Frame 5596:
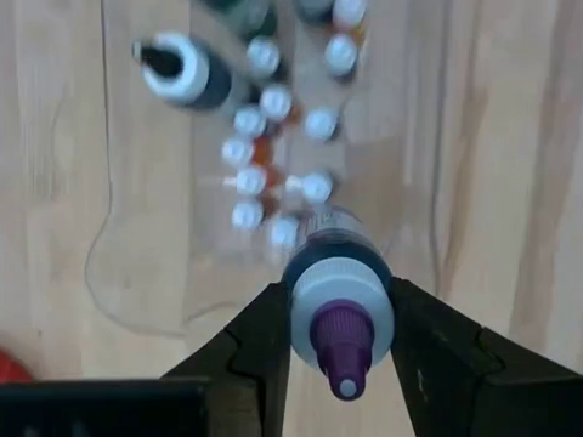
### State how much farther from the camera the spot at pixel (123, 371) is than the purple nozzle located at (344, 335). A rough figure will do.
24 centimetres

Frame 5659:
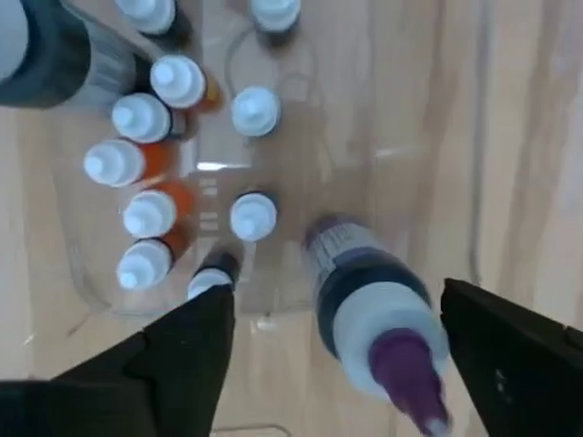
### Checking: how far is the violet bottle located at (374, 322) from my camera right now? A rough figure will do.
10 centimetres

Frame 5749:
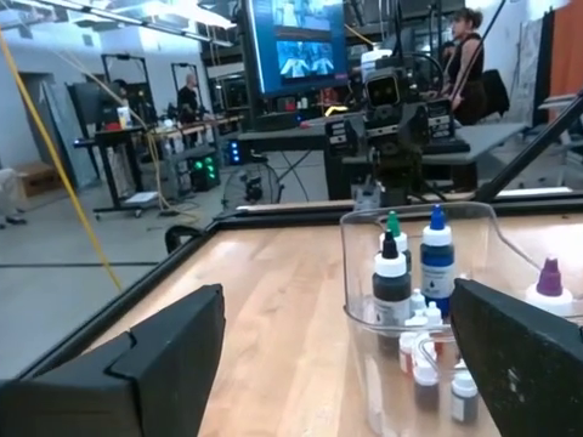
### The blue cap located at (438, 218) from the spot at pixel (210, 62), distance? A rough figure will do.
526 centimetres

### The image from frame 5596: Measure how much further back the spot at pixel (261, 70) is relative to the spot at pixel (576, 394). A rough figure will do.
19 centimetres

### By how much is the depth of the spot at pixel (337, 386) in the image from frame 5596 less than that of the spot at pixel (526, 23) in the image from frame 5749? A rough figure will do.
397 centimetres

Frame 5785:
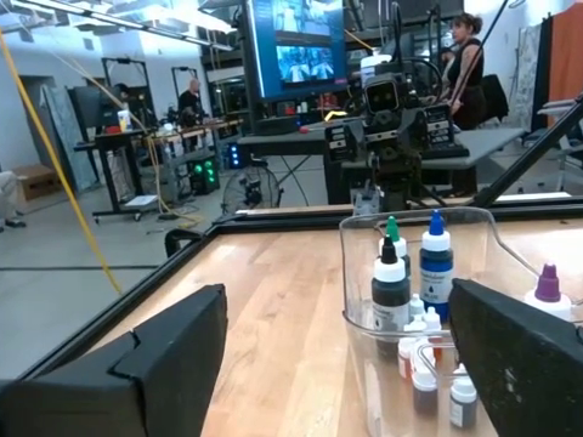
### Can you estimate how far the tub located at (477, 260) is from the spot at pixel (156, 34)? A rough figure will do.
542 centimetres

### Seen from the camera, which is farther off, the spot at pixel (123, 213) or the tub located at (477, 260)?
The spot at pixel (123, 213)

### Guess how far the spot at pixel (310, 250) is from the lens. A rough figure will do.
67 centimetres

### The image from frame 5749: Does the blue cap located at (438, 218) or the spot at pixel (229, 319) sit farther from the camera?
The spot at pixel (229, 319)

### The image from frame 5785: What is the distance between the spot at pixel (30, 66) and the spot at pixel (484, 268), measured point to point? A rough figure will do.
604 centimetres

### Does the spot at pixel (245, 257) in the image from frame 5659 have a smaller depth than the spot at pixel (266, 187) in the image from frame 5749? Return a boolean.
True

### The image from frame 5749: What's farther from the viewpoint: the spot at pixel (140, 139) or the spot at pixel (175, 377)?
The spot at pixel (140, 139)

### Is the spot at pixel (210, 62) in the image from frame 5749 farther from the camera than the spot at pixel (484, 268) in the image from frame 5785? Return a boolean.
True

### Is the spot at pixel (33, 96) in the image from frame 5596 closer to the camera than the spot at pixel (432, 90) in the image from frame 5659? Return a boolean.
False

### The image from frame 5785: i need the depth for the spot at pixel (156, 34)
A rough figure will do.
495 centimetres

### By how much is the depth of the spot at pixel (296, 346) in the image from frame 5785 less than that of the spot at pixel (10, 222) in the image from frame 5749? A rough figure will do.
429 centimetres

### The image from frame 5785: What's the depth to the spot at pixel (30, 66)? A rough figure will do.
496 centimetres

